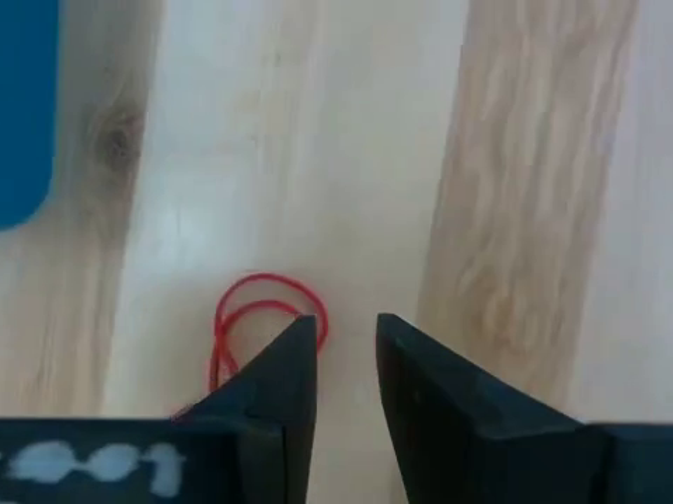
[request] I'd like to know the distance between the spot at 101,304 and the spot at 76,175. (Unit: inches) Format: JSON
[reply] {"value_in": 1.5}
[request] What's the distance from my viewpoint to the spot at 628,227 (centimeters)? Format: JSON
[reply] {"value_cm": 13.4}
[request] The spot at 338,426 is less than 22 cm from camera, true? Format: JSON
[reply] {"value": true}
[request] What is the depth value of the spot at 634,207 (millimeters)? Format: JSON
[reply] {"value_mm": 134}
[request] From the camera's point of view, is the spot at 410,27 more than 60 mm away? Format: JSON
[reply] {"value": true}
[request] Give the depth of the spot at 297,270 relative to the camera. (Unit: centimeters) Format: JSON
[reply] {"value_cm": 13.1}
